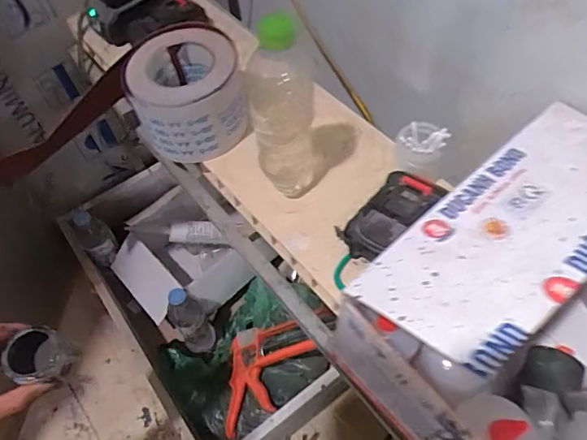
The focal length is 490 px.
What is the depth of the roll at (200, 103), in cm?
61.5
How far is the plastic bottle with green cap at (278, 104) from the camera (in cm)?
51.0
